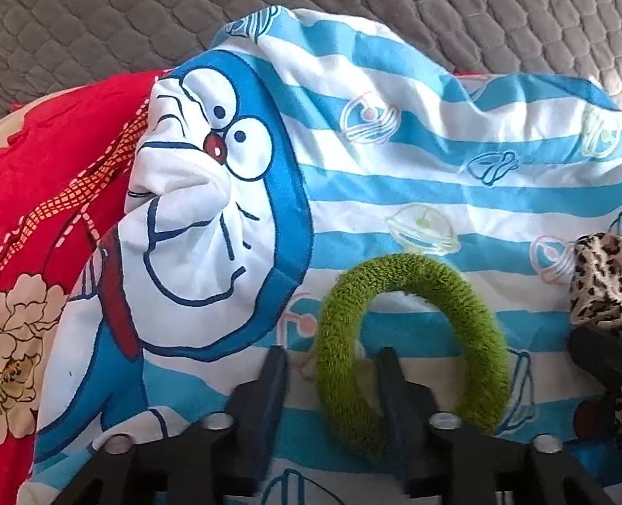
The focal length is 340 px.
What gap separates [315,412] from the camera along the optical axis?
0.116 metres

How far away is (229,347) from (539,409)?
13.5 cm

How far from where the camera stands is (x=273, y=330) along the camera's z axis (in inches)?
5.41

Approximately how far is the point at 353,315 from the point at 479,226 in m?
0.098

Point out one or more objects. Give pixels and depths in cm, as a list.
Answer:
- green scrunchie (412, 331): 13.2 cm
- blue-and-white striped cloth (396, 177): 19.3 cm

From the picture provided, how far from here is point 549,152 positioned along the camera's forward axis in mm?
159

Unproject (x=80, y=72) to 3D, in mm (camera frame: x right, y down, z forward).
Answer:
(-327, -256, 349)

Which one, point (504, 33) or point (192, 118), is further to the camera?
point (504, 33)

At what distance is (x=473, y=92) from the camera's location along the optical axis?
0.547ft

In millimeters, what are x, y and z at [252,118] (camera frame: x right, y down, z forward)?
(-31, -70, 168)

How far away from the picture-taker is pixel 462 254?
0.517 feet

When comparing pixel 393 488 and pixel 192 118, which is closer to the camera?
pixel 393 488

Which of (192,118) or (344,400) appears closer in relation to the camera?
(344,400)

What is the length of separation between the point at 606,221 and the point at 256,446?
0.236 meters

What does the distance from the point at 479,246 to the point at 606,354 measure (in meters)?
0.085

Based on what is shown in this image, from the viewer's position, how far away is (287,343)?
133 millimetres

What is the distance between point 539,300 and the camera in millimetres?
139

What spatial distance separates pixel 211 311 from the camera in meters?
0.144
